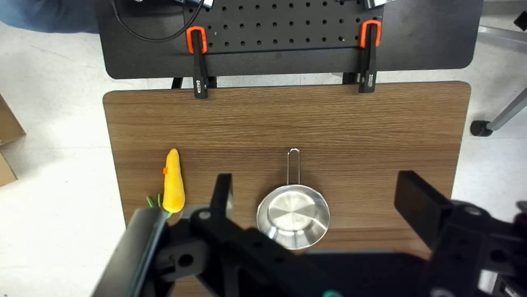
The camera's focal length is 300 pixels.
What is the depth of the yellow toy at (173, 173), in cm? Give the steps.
Actual size ~ 10.9 cm
Endpoints: (173, 149), (173, 212)
Apparent size = 212 - 149 = 63 px
Distance = focal length * actual size / apparent size = 300 * 10.9 / 63 = 51.9 cm
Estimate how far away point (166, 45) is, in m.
0.471
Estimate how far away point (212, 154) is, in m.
0.545
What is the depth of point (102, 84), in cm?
121.0
